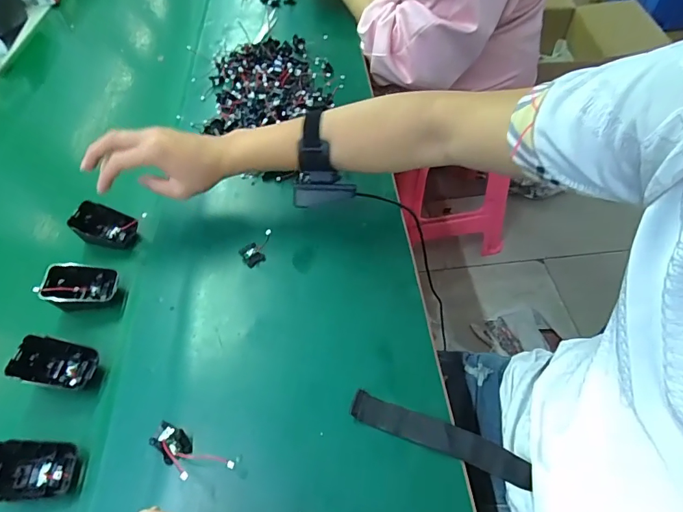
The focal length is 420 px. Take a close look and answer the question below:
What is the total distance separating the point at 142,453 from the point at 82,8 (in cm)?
141.4

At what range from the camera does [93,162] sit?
44.3 centimetres

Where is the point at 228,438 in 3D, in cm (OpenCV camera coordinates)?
(-9.8, 15.8, 35.8)

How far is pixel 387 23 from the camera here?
72.3 centimetres

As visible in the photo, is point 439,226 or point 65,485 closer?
point 65,485

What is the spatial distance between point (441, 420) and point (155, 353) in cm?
27.4

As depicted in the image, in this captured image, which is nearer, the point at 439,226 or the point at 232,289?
the point at 232,289

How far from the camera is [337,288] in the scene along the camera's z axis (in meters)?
0.449

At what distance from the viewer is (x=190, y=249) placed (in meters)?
0.491

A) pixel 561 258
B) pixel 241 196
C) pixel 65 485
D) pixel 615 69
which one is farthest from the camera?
pixel 561 258

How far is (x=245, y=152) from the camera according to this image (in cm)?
44.4

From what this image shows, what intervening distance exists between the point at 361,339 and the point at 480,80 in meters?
0.659

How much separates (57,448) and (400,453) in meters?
0.285

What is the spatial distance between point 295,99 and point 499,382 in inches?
18.18

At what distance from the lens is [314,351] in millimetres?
405

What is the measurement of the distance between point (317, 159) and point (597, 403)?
342 mm

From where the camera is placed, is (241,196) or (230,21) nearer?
(241,196)

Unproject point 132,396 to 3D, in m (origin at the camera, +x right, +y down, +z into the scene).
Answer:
(-0.193, 0.130, 0.379)

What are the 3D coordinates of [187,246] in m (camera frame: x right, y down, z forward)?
(-0.184, -0.011, 0.492)

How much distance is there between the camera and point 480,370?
530 millimetres

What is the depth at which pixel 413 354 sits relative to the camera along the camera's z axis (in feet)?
1.317

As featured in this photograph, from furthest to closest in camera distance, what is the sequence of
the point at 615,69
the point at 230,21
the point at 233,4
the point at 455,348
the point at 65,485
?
1. the point at 455,348
2. the point at 233,4
3. the point at 230,21
4. the point at 65,485
5. the point at 615,69

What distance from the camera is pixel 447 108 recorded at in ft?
1.237
